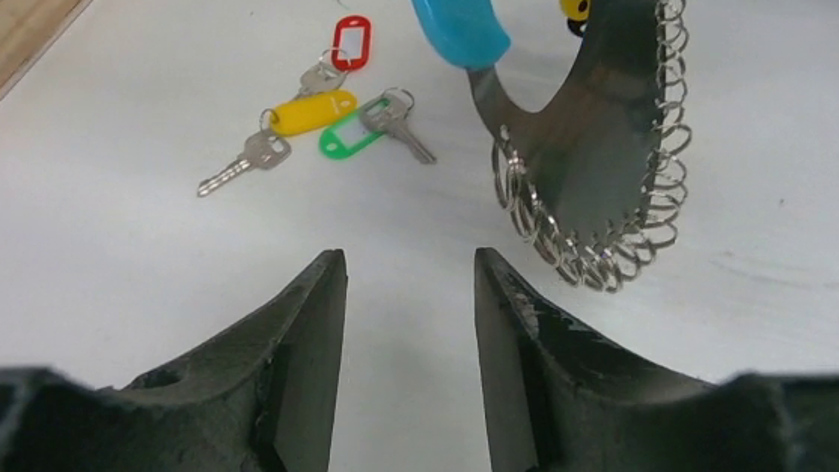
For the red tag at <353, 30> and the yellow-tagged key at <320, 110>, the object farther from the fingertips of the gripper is the red tag.
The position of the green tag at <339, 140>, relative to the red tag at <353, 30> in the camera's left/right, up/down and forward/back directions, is 0.1 in left, 2.8 in down and 1.9 in back.
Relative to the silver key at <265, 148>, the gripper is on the right.
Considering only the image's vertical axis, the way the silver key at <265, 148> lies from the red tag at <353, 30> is down.
